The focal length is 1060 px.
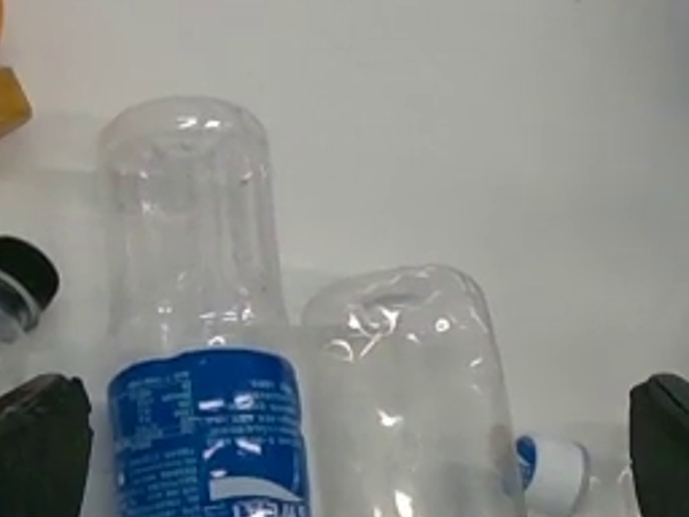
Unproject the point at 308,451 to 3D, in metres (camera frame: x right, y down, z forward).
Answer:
(-0.013, 0.071, 0.388)

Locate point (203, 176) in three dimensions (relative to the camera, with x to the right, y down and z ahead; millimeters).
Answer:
(-50, -29, 380)

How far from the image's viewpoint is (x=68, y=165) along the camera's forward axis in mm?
408

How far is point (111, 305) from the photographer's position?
375 millimetres

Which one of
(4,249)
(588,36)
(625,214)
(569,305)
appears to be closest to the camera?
(4,249)

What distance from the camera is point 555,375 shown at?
47.9 centimetres

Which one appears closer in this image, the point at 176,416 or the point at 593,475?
the point at 176,416

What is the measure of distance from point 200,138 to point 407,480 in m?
0.142

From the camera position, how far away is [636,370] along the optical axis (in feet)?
1.654

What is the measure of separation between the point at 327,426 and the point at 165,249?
0.085m

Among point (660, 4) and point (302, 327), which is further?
point (660, 4)

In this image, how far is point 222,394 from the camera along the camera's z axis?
1.097 ft

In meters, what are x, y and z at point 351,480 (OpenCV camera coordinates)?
(0.003, 0.078, 0.371)

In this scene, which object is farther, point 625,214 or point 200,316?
point 625,214

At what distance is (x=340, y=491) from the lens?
372 mm

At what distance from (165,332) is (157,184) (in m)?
0.059

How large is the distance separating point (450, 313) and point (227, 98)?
0.464 feet

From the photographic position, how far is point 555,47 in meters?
0.569

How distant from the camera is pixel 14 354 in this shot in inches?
13.46

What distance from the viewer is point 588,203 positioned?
1.749ft

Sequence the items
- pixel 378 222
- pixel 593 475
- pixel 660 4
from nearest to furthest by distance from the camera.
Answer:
1. pixel 593 475
2. pixel 378 222
3. pixel 660 4

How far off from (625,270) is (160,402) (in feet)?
0.925

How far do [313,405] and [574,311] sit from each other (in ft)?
0.559
